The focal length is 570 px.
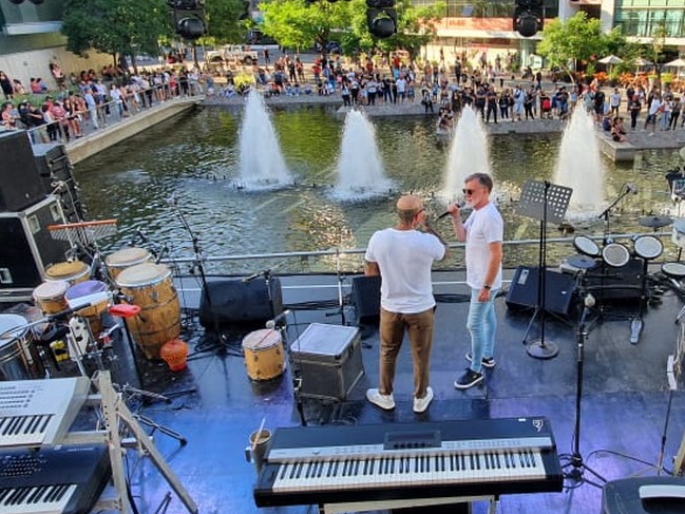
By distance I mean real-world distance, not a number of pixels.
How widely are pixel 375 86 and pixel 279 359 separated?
20.8 m

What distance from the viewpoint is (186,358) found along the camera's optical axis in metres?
6.29

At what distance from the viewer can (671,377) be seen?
411 cm

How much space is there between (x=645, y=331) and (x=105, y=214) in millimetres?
12870

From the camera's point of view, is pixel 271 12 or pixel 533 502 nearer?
pixel 533 502

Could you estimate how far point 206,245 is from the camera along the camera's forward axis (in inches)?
487

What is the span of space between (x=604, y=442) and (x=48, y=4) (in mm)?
36322

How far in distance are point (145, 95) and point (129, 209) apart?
1285 centimetres

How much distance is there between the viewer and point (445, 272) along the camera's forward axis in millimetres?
7612

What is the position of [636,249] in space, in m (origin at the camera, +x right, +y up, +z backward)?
(3.12, 0.07, -5.44)

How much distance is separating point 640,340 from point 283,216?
30.7ft

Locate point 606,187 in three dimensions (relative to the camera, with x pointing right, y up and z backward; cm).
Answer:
(709, 186, -1393)

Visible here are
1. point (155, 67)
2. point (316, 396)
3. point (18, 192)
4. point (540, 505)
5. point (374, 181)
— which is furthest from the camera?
point (155, 67)

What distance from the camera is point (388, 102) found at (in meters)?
24.7

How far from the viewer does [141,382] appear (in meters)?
6.14

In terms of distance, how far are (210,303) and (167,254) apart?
5.07m

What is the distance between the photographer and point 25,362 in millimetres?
5800

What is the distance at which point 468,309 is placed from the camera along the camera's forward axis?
6.60 metres

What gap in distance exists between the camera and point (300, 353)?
16.4 feet

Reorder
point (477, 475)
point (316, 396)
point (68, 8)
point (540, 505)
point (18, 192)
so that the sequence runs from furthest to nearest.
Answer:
point (68, 8) → point (18, 192) → point (316, 396) → point (540, 505) → point (477, 475)

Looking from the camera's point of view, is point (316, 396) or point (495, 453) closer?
point (495, 453)

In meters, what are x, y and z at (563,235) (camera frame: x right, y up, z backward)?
(4.43, 0.42, -10.59)

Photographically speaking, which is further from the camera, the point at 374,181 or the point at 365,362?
the point at 374,181
